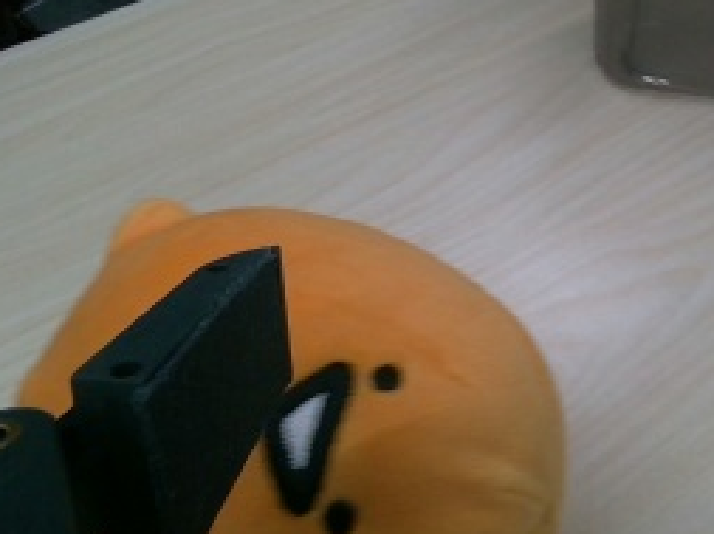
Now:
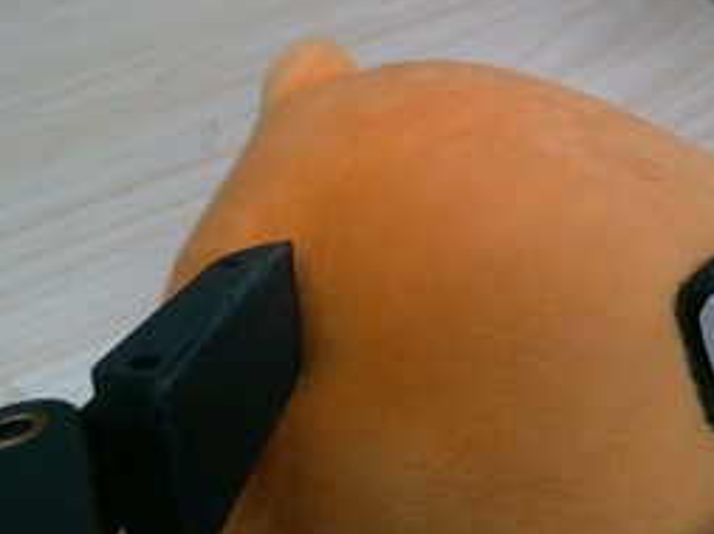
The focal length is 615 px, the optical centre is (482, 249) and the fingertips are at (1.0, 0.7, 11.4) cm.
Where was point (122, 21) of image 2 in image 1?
[106, 152]
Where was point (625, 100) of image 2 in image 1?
[513, 184]
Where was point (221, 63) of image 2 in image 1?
[177, 183]
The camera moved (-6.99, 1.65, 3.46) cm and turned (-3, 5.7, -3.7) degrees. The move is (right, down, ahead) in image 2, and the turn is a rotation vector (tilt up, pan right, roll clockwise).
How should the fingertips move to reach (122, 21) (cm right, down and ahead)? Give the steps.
Same point in image 1: (106, 152)
Lens distortion: small
With the camera's turn undone = (106, 152) rotated by (3, -5.7, 3.7) degrees = (20, 82)
Disparity in x = 20 - 122 = -102 px
Pixels from centre = 20 - 482 = -462 px
Depth = (focal length · move right - pixels from centre · move ahead) / disparity = (615 · (-6.99) - (-462) · 3.46) / (-102) = (-4298.85 - (-1598.52)) / (-102) = -2700.33 / (-102) = 26.5 cm
Right of the camera ≈ -15.7 cm
Down from the camera ≈ -9.9 cm
Offset = (right, down, depth) - fingertips = (-15.7, -9.9, 26.5) - (1.0, 0.7, 11.4) = (-16.7, -10.6, 15.1) cm
Between the fingers? no
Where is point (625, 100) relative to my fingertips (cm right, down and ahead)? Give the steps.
Same point in image 1: (513, 184)
Lens distortion: small
With the camera's turn undone = (513, 184) rotated by (3, -5.7, 3.7) degrees = (457, 151)
Disparity in x = 457 - 625 = -168 px
Pixels from centre = 457 - 482 = -25 px
Depth = (focal length · move right - pixels from centre · move ahead) / disparity = (615 · (-6.99) - (-25) · 3.46) / (-168) = (-4298.85 - (-86.5)) / (-168) = -4212.35 / (-168) = 25.1 cm
Right of the camera = (x - centre x) · depth / focal length = (625 - 482) · 25.1 / 615 = 5.8 cm
Down from the camera = (y - centre y) · depth / focal length = (100 - 249) · 25.1 / 615 = -6.1 cm
Offset = (right, down, depth) - fingertips = (5.8, -6.1, 25.1) - (1.0, 0.7, 11.4) = (4.8, -6.8, 13.7) cm
Between the fingers? no
